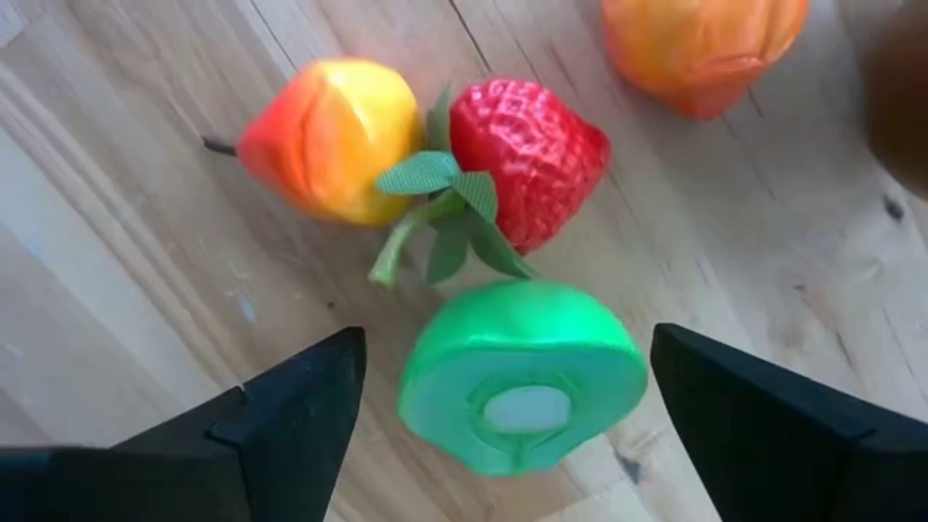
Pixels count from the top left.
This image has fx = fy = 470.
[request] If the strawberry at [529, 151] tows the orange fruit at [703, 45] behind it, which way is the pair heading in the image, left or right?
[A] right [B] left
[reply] B
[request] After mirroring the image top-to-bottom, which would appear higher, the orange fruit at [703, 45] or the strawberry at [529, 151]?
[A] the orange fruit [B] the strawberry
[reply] B
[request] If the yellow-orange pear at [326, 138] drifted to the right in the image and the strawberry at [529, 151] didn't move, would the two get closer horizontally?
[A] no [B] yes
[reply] B
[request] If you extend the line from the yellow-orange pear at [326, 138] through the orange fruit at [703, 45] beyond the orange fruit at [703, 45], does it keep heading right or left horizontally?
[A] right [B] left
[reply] A
